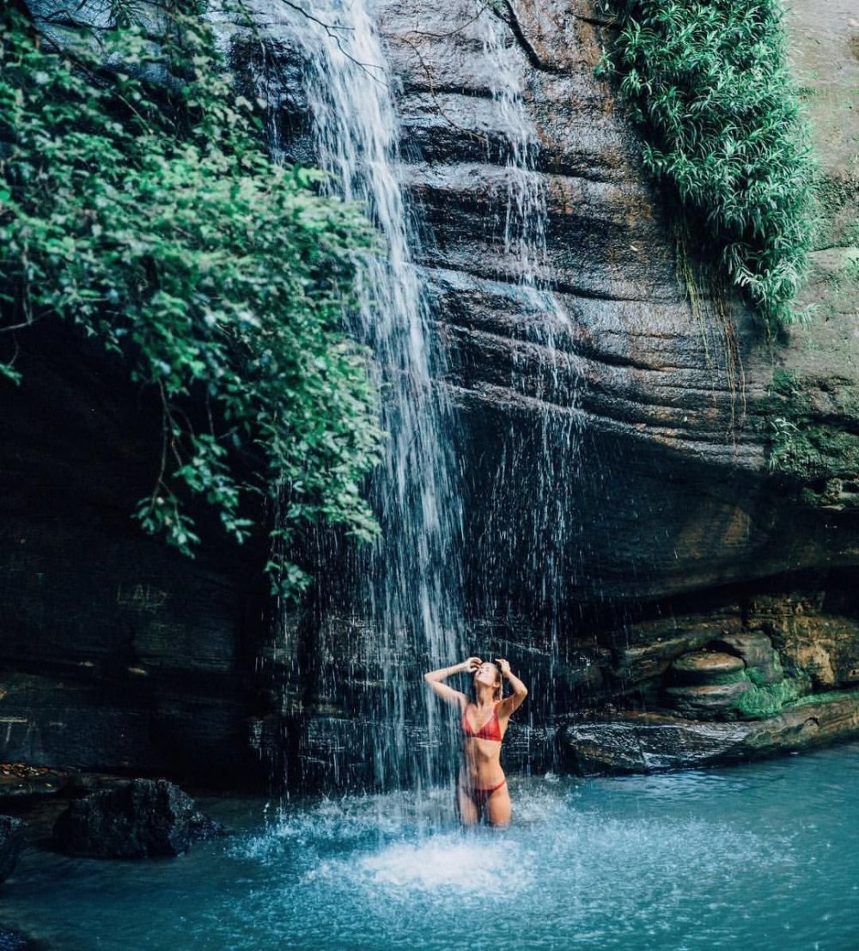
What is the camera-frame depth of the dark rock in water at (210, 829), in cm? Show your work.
Edges: (189, 830), (225, 830)
Physical size parallel to the image plane: about 29.8 cm
Size in pixels = 225 - 189 = 36 px
Focal length: about 960 px
Depth = focal length * physical size / size in pixels = 960 * 29.8 / 36 = 794.7 cm
